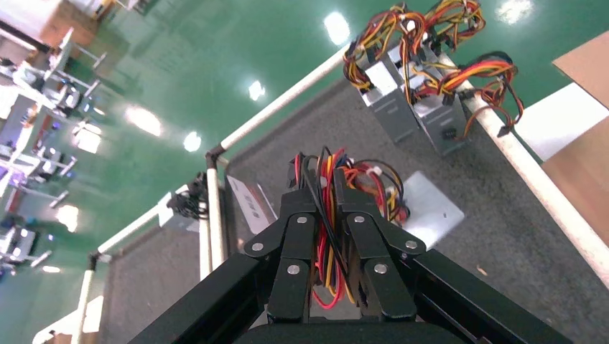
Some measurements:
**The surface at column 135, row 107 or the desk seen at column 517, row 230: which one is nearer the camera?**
the desk seen at column 517, row 230

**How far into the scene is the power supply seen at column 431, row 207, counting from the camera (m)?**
about 0.608m

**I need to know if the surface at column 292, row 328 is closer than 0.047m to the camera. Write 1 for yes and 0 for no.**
0

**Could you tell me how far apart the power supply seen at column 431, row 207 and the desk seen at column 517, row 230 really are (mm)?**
about 144mm

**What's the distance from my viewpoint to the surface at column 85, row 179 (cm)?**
about 265.9cm

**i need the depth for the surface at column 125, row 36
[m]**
about 2.956m

